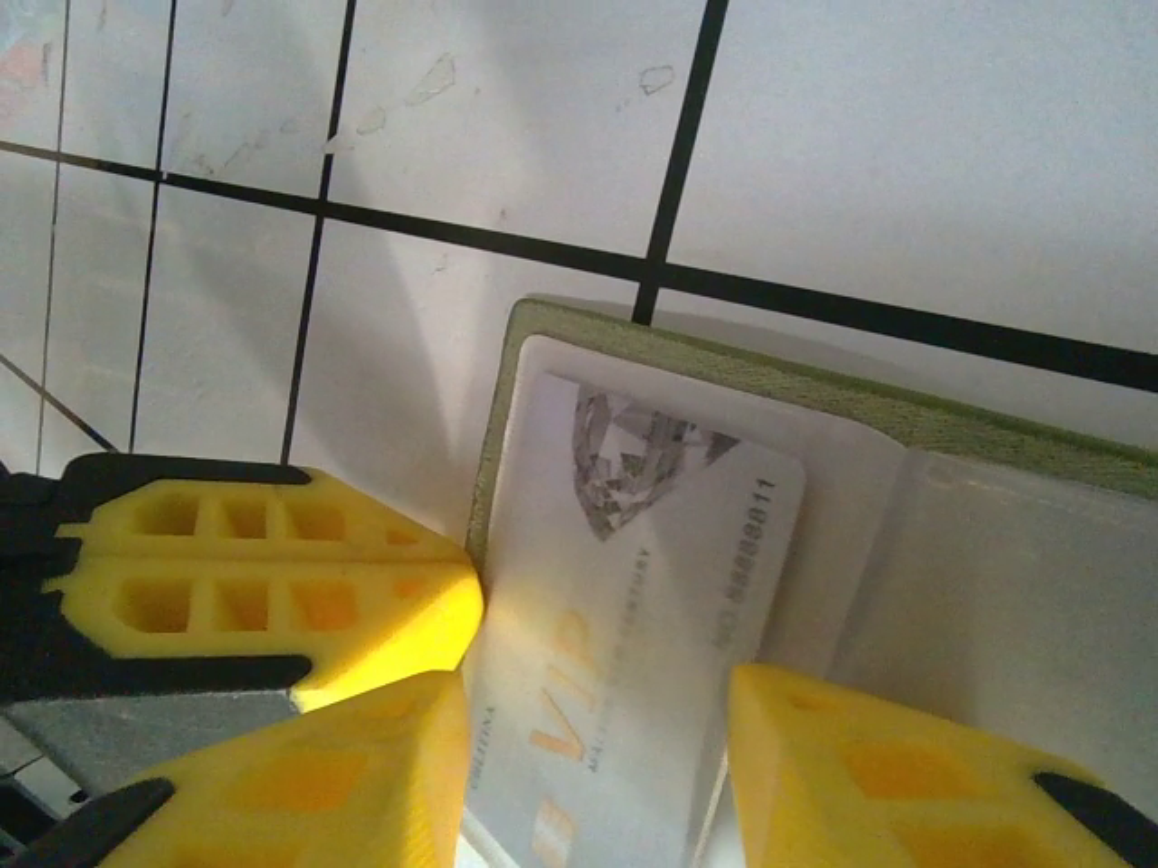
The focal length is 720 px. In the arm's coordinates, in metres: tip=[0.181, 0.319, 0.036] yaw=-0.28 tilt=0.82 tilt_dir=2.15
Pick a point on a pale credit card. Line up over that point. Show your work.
Pale credit card: pixel (641, 523)
Going straight down, the gripper lands at: (663, 675)
Offset right in the image ≈ -0.003 m
Offset up in the image ≈ 0.022 m
Image right, in the arm's axes = (cos(yaw), sin(yaw)) = (cos(-0.28), sin(-0.28)) = (0.961, -0.276)
Image up, in the arm's axes = (-sin(yaw), cos(yaw)) = (0.276, 0.961)
Move = offset right × image right + offset up × image up = -0.003 × (0.961, -0.276) + 0.022 × (0.276, 0.961) = (0.003, 0.022) m
Goal = tip + move = (0.181, 0.319) + (0.003, 0.022) = (0.184, 0.341) m
Length of the move = √(0.003² + 0.022²) = 0.022 m
Lined up before the move (within 0.02 m)? 0.022 ≥ 0.02, so no
